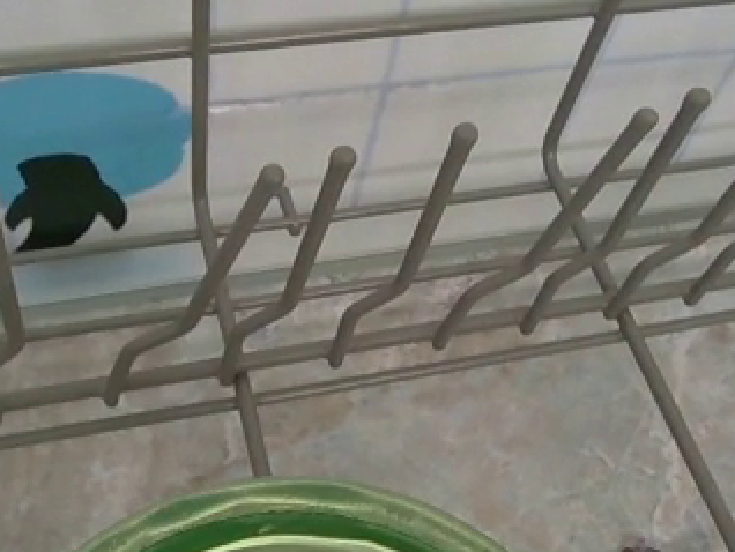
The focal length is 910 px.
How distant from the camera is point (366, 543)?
0.333ft

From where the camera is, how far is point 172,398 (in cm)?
26.5

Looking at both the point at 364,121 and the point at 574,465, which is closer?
the point at 574,465

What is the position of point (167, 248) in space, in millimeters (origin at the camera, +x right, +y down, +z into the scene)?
(-70, -10, 311)

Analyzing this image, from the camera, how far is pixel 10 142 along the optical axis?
0.272 meters

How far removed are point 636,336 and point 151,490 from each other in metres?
0.161

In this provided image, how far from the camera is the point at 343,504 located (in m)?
0.103

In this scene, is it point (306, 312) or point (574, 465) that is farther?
point (306, 312)

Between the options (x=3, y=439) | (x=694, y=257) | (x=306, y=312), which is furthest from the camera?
(x=694, y=257)

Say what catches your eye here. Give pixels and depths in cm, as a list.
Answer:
- dish rack [204,38]: 26.1 cm

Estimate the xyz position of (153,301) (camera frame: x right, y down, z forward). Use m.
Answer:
(-0.071, 0.009, 0.296)

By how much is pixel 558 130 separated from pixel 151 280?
5.97 inches

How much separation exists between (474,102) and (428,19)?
0.044m

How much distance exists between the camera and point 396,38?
0.939 ft

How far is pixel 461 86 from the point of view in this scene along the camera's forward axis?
31.1 centimetres

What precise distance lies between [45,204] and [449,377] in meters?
0.145

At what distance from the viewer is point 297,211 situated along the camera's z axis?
324 mm

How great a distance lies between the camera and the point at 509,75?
313 mm
